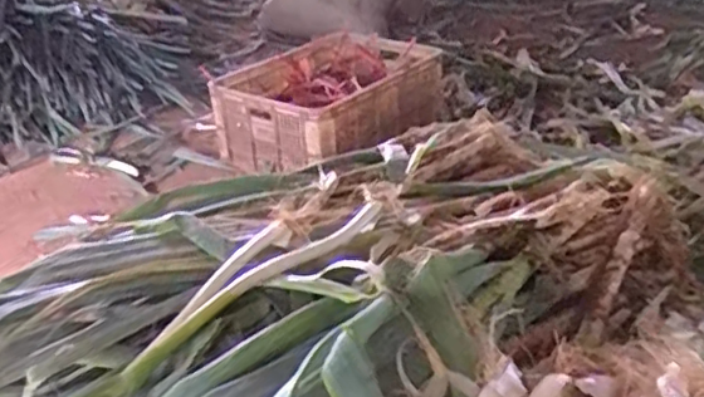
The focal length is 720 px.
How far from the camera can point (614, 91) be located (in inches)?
87.28

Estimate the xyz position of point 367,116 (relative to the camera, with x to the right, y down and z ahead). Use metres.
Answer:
(0.039, -0.204, 1.773)

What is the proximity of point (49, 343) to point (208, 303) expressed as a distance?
167 mm

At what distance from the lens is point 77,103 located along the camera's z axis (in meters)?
2.03

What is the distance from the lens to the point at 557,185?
100.7cm

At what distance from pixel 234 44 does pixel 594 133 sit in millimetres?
1463

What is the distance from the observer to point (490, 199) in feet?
3.16

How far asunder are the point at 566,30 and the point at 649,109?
0.70 meters

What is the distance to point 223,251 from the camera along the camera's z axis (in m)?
0.74

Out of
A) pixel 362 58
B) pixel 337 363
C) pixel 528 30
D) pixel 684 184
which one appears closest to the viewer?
pixel 337 363

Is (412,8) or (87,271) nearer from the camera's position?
(87,271)

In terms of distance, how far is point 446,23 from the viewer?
2.85 m

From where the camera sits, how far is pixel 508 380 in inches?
24.09

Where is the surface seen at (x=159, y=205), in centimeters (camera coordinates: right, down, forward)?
(-25.7, 0.9, 95.2)

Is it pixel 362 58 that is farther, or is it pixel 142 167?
pixel 362 58

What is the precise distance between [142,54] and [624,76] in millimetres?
1494

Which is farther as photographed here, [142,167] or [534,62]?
[534,62]

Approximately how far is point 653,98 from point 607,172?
1.28m

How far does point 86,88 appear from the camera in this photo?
2.02 metres

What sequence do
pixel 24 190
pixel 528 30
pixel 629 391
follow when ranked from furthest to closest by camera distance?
pixel 528 30 > pixel 24 190 > pixel 629 391

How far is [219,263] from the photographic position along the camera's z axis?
73.1 cm

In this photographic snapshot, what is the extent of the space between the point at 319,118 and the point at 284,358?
1.07 m

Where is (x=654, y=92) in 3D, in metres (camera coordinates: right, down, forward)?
(0.928, -0.326, 2.199)
